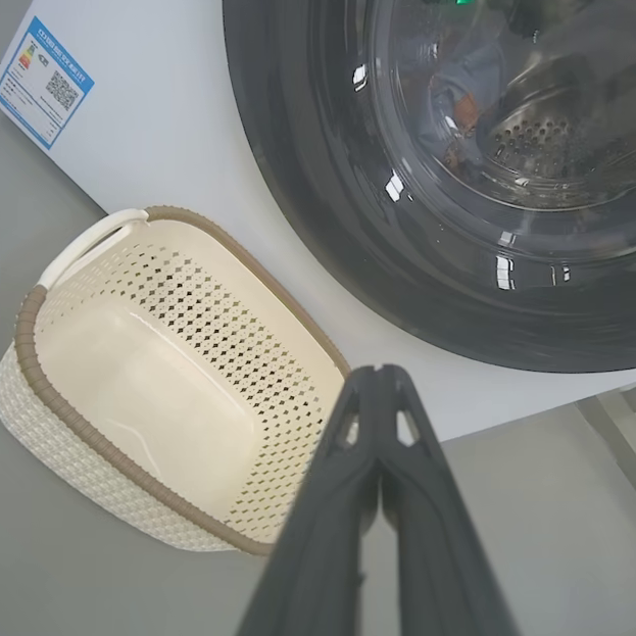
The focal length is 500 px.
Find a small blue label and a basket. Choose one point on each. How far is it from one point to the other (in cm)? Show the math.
Small blue label: pixel (46, 85), depth ≈ 42.6 cm
Basket: pixel (173, 371), depth ≈ 51.4 cm
Offset across the image ≈ 27.6 cm
Depth offset = 51.4 - 42.6 = 8.8 cm
Straight-line distance = sqrt(offset across the image^2 + depth offset^2) = sqrt(27.6^2 + 8.8^2) = 29.0 cm
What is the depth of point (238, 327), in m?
0.514
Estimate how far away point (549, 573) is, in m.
0.917
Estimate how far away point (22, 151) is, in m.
0.473
